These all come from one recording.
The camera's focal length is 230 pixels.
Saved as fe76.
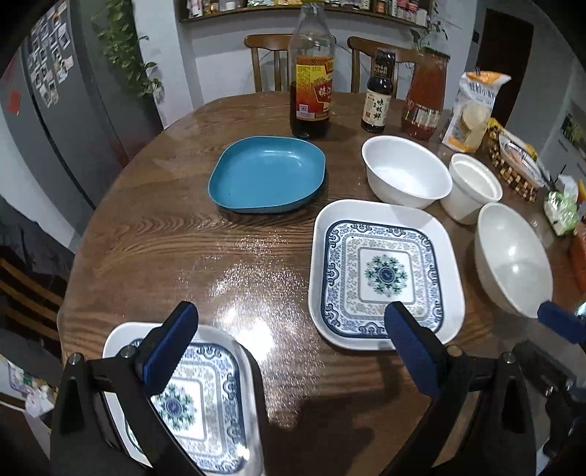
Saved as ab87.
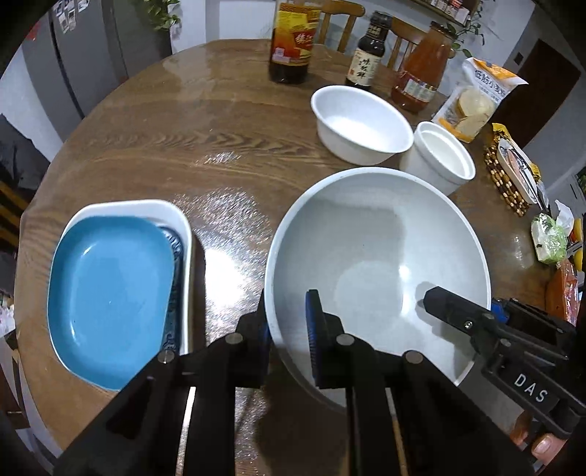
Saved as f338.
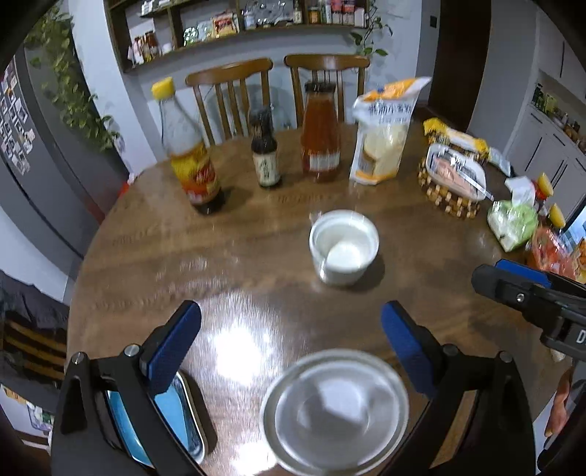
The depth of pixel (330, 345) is 9.9 inches.
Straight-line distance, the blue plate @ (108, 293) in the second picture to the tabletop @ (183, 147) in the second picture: 6.7 inches.
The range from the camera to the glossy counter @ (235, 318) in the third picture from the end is 7.0 inches.
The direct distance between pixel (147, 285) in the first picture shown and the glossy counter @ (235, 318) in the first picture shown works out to 4.2 inches.
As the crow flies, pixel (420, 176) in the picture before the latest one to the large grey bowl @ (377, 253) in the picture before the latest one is 4.6 inches.
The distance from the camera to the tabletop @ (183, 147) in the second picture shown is 8.4 inches.
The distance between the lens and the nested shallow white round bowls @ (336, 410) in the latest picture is 7.9 inches.
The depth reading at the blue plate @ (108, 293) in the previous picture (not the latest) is 5.2 inches.
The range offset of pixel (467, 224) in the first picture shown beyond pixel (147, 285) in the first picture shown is 1.4 inches.
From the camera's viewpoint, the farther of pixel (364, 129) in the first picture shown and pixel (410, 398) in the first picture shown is pixel (364, 129) in the first picture shown.
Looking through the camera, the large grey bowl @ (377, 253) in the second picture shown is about 6.2 inches away.
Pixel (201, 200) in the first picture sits 10.3 inches from the camera.
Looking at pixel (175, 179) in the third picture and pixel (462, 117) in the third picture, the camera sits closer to pixel (175, 179) in the third picture.
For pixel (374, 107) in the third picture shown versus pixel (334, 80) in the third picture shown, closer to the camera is pixel (374, 107) in the third picture shown.
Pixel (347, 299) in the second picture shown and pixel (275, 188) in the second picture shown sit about 4.7 inches from each other.
